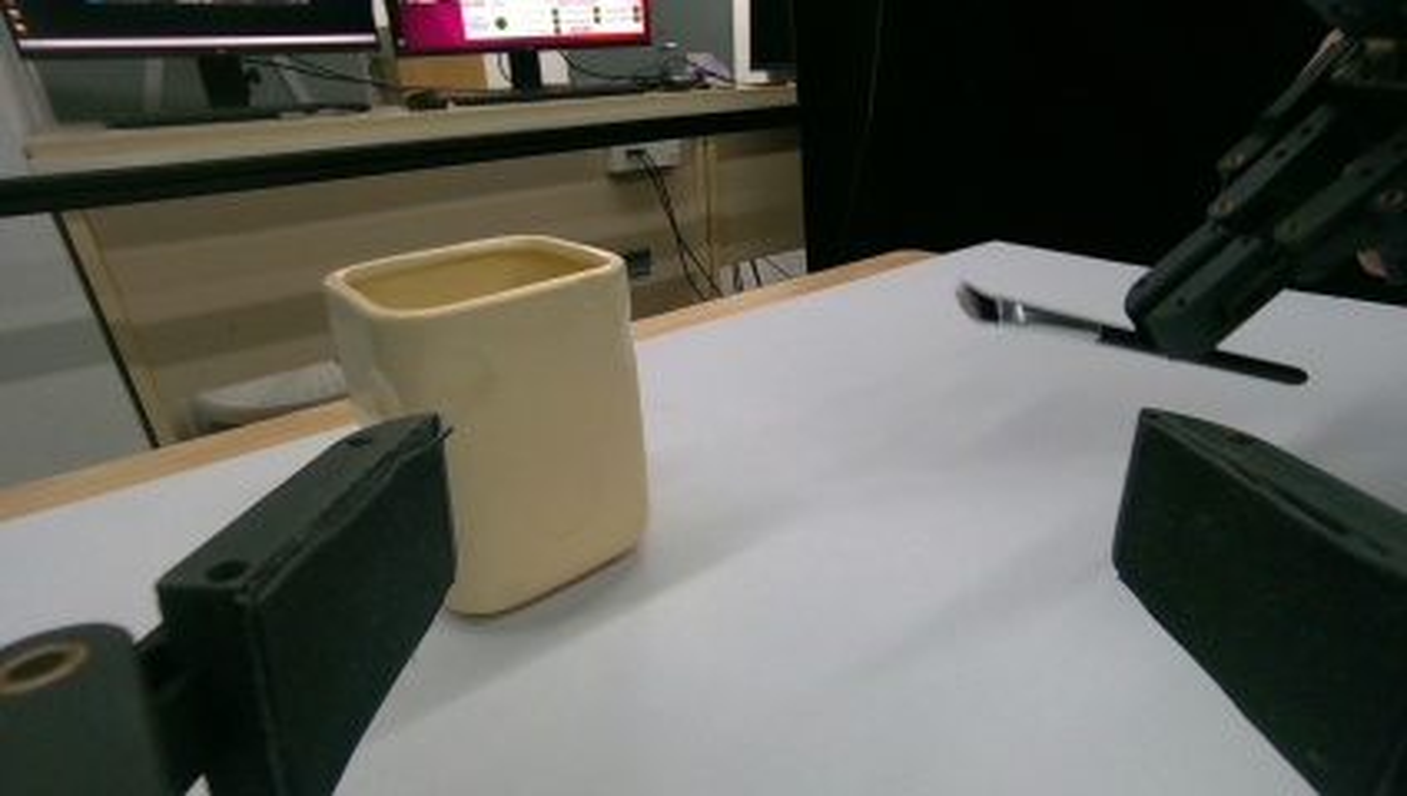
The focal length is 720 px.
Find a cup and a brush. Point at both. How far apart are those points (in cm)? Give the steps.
Cup: at (482, 326), depth ~ 20.4 cm
Brush: at (1076, 323), depth ~ 23.2 cm
Offset across the image ~ 18.3 cm
Depth offset = 23.2 - 20.4 = 2.8 cm
Straight-line distance = sqrt(offset across the image**2 + depth offset**2) = sqrt(18.3**2 + 2.8**2) = 18.5 cm
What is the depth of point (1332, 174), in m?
0.236
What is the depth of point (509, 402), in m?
0.216
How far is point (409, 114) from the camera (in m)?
1.313
